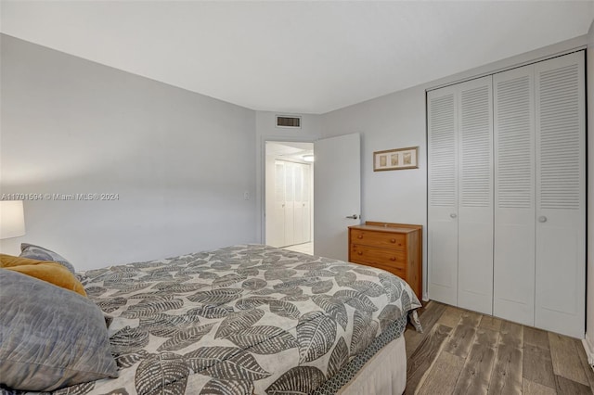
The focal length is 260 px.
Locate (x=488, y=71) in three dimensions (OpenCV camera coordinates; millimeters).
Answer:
(1898, -1246, 2553)

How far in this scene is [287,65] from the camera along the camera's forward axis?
2.57 meters

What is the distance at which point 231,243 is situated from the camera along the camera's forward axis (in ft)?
11.9

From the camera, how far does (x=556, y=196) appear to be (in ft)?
7.26

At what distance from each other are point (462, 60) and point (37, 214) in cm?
409

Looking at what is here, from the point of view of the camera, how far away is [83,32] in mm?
2045

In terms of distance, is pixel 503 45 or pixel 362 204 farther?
pixel 362 204

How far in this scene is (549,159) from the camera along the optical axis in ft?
7.37

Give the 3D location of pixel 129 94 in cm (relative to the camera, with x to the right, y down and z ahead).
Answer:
(-176, -109, 271)

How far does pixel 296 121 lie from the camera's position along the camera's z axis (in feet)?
13.3

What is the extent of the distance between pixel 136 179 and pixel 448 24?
3.19 metres

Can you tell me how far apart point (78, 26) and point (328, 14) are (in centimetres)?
190

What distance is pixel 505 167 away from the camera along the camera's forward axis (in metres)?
2.47

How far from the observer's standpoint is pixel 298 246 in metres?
6.32

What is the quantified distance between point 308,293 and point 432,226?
7.05 feet

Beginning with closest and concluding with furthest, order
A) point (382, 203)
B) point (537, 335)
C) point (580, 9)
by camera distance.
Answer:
point (580, 9), point (537, 335), point (382, 203)

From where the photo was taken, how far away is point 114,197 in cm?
262

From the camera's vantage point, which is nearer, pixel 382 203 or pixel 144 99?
pixel 144 99

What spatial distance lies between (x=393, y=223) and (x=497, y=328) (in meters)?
1.37

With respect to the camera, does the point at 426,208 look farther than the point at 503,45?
Yes

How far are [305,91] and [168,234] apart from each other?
2.38m

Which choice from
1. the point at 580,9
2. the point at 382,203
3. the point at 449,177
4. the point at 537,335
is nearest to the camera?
the point at 580,9

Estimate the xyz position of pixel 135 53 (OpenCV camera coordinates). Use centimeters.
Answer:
(-147, -131, 234)
